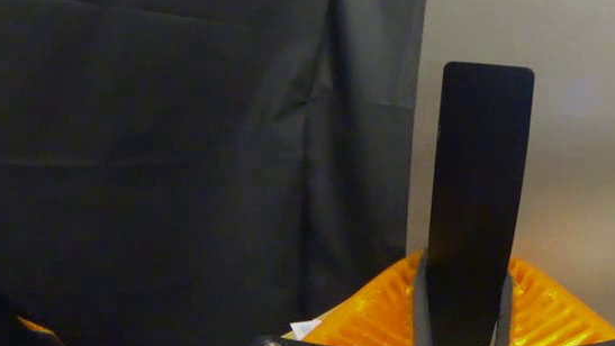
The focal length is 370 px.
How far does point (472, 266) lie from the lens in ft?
0.435

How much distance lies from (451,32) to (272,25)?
819 mm

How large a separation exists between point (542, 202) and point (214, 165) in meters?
0.810

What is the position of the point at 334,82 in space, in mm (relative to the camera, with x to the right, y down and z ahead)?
(63, -253, 877)

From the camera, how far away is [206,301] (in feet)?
2.949

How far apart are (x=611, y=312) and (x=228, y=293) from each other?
938mm

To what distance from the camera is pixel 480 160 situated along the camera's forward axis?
12.2 cm

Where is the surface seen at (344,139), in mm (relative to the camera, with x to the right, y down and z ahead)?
(90, -90, 861)

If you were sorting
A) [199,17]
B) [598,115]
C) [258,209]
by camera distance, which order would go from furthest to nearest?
[258,209]
[199,17]
[598,115]

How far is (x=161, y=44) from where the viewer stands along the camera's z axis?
0.739 meters

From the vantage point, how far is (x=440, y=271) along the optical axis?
141 millimetres

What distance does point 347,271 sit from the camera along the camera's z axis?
2.966ft

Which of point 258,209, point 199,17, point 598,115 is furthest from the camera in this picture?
point 258,209

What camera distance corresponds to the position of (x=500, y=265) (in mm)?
125

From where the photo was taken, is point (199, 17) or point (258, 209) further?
point (258, 209)

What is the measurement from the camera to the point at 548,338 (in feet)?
0.250

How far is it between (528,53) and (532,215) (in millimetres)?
91

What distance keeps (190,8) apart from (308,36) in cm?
34.6

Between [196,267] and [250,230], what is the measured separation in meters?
0.197

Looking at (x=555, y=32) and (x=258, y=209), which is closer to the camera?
(x=555, y=32)

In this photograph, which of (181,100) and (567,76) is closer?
(567,76)

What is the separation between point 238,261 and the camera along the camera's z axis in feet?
3.091

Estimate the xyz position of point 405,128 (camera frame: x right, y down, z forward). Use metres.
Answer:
(0.213, -0.109, 0.755)
